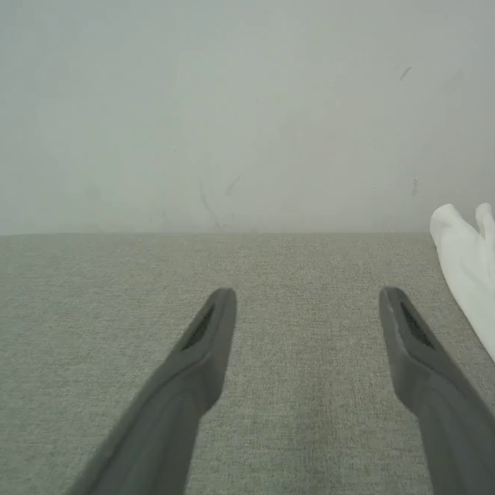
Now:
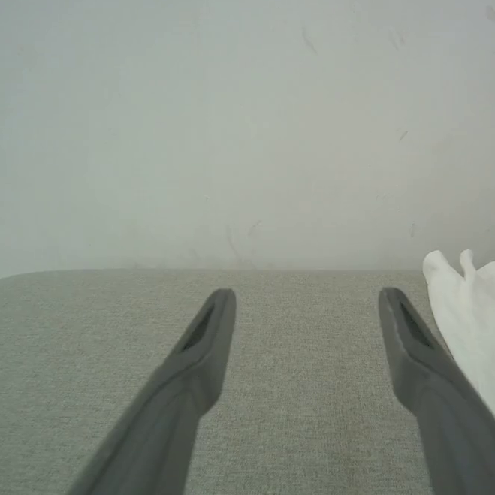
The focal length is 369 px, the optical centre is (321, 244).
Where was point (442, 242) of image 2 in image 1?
[446, 201]
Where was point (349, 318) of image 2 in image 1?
[341, 286]
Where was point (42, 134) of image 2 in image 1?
out of view
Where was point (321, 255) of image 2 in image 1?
[309, 217]
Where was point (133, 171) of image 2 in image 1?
[85, 118]
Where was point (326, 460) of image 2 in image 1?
[307, 483]
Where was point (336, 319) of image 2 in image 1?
[325, 287]
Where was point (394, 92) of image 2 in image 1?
[395, 14]
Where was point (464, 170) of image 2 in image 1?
[475, 114]
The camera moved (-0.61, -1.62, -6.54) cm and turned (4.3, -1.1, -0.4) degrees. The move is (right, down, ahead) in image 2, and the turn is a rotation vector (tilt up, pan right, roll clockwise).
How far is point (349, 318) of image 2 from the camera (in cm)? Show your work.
Same point in image 1: (341, 286)
Lens distortion: small
With the camera's turn undone = (341, 286) rotated by (-4.3, 1.1, 0.4) degrees = (348, 315)
Disparity in y = 315 − 318 = -3 px, too small to triangulate
Depth by eye ≈ 31.2 cm
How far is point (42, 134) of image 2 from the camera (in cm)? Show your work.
Same point in image 1: out of view, so can't triangulate
Depth by eye ≈ 46.4 cm
